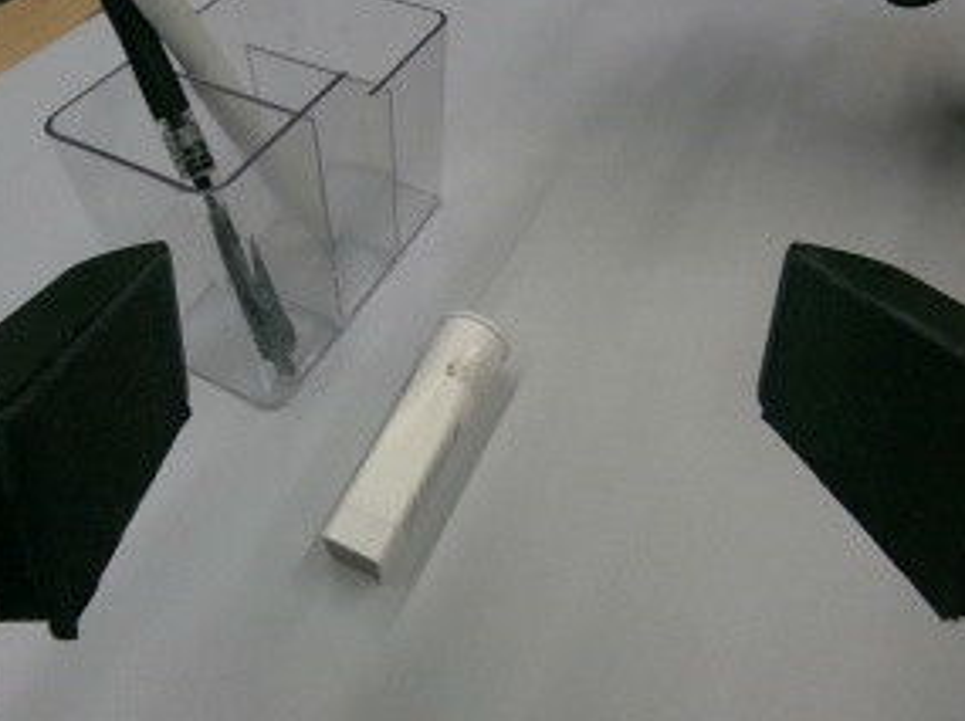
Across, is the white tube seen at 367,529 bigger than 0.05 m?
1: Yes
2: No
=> 2
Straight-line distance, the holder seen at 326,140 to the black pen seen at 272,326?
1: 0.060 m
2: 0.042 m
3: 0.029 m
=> 1
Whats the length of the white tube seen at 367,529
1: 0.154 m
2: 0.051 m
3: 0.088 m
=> 3
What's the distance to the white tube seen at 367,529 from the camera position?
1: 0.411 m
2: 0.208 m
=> 2
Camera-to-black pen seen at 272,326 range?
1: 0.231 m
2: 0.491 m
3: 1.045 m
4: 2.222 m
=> 1
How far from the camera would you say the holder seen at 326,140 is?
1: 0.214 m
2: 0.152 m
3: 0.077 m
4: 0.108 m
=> 1
